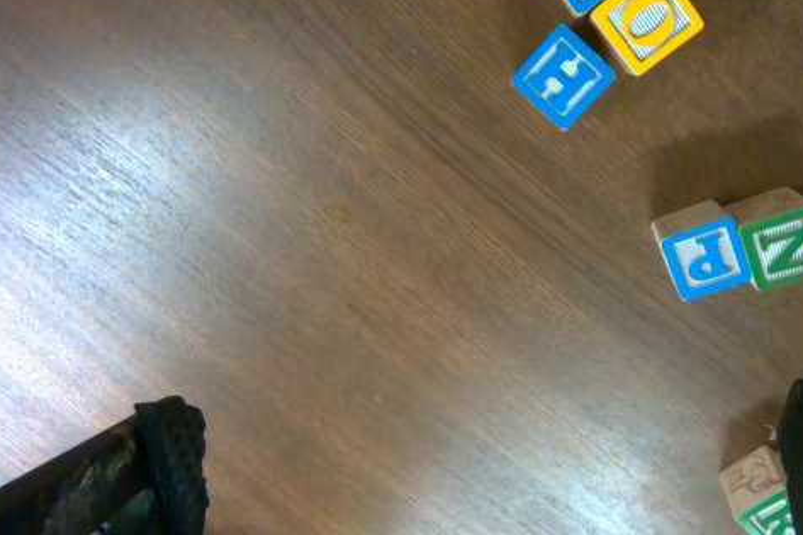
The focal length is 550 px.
Q: Would moving the yellow cube seen at 645,17 rightward in the camera view bring it horizontally closer to the green-faced wooden cube seen at 781,226?
A: yes
Q: Suppose a straight sweep across the picture passes the green-faced wooden cube seen at 781,226 and then the blue-faced wooden letter cube seen at 562,78. Does it end on the left or right side?
A: left
Q: If the photo were rotated 180 degrees, which side would the yellow cube seen at 645,17 end up on, right or left?
A: left
Q: If this photo were rotated 90 degrees clockwise, would the blue-faced wooden letter cube seen at 562,78 end up nearer the bottom or top?
A: bottom
